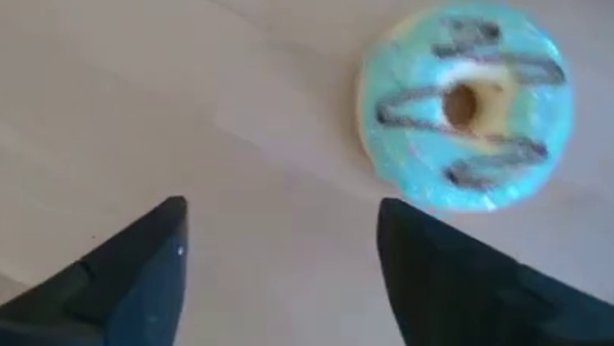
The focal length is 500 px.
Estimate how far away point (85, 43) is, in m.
0.208
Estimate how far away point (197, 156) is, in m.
0.207
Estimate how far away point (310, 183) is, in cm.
20.7
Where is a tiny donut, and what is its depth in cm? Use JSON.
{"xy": [465, 93], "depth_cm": 18.5}
